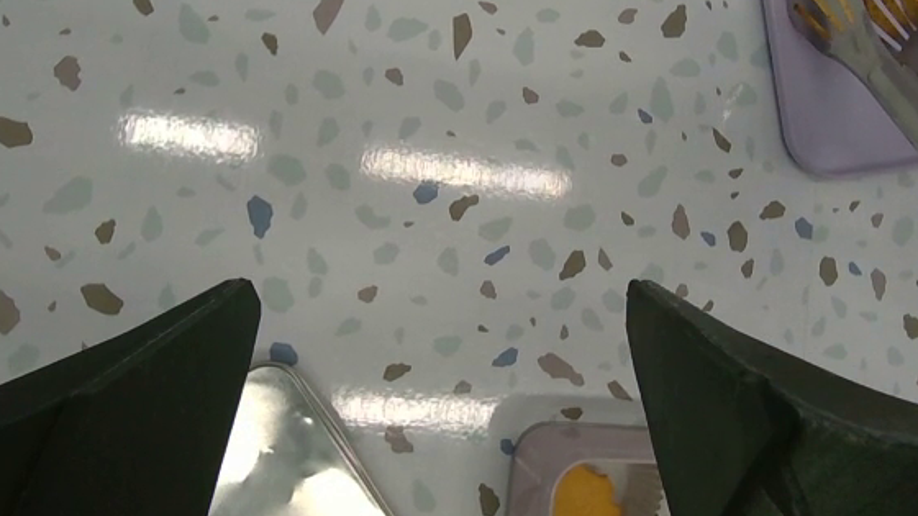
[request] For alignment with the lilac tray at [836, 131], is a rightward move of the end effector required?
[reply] yes
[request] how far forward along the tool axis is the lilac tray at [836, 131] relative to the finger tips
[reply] 22.2 centimeters
